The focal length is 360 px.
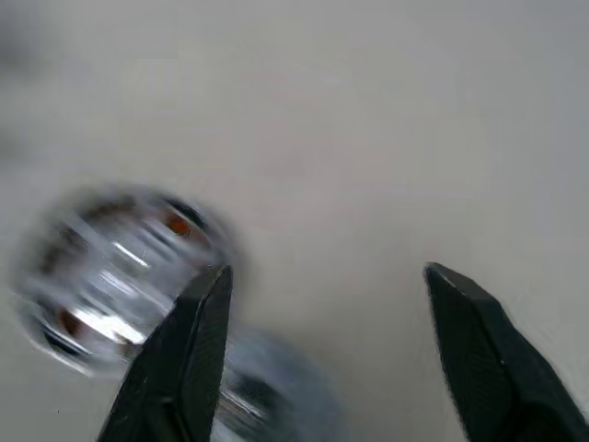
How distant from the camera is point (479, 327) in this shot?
73 millimetres

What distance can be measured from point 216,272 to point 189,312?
0.067 feet

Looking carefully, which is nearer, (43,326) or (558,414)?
(558,414)

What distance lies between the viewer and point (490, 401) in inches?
2.70

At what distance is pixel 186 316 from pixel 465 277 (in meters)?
0.07

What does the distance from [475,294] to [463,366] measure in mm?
16

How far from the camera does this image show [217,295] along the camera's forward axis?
8.7 centimetres

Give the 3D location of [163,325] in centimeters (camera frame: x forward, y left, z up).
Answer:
(7.6, 2.6, -2.3)

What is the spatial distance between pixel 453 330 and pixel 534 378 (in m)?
0.02

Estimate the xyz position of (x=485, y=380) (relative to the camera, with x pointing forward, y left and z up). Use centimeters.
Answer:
(7.1, -3.9, -3.2)

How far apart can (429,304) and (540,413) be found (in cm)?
4.1

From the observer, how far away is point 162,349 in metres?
0.07

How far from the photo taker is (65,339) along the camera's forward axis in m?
0.13

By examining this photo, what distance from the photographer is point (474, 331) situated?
2.94 inches

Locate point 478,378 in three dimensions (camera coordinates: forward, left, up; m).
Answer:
(0.073, -0.039, -0.033)

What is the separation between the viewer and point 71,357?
12.7 centimetres

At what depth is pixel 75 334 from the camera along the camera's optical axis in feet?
0.43

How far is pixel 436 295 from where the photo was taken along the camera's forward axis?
0.313 feet
